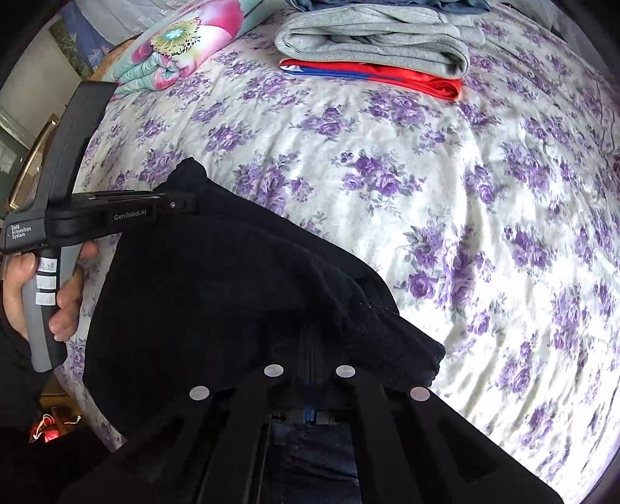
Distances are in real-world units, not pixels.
<question>Calculate the distance from the spot at (515, 294) to the spot at (459, 153). Reply in plain English.</question>
<answer>The vector from the spot at (515, 294) to the spot at (459, 153) has a length of 13.9cm.</answer>
<question>Give the pixel coordinates of any pants.</question>
<answer>(213, 291)</answer>
<question>Can you tell me which is farther away, the spot at (433, 102) or the spot at (475, 362)? Reply in plain English.</question>
<answer>For the spot at (433, 102) versus the spot at (475, 362), the deeper object is the spot at (433, 102).</answer>
